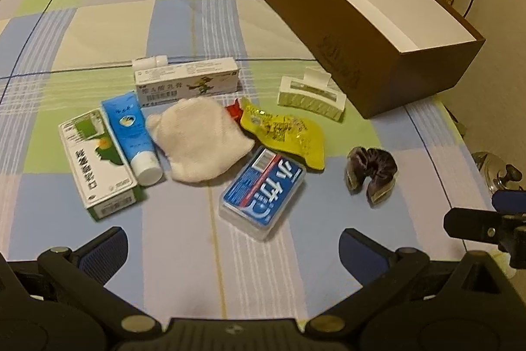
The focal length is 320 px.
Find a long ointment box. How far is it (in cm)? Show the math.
Position in the image: (188, 81)
Opposite edges: (135, 89), (238, 72)
Span in pixels = sqrt((238 - 135)^2 + (89 - 72)^2) = 104 px
True span: about 12.5 cm
Depth = focal length * true span / span in pixels = 320 * 12.5 / 104 = 38.5 cm
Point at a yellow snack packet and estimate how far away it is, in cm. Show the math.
Position in the image: (286, 131)
Opposite edges: (232, 104), (325, 152)
Span in pixels = sqrt((325 - 232)^2 + (152 - 104)^2) = 105 px
True span: about 11.8 cm
Depth = focal length * true span / span in pixels = 320 * 11.8 / 105 = 36.0 cm
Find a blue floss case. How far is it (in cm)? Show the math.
Position in the image: (264, 192)
Opposite edges: (238, 226), (284, 156)
Span in pixels = sqrt((284 - 238)^2 + (226 - 156)^2) = 84 px
True span: about 8.3 cm
Depth = focal length * true span / span in pixels = 320 * 8.3 / 84 = 31.6 cm
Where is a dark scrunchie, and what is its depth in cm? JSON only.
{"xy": [373, 177], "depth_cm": 33.5}
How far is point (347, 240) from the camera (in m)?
0.124
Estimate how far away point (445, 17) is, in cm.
43.3
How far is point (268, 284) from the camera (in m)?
0.280
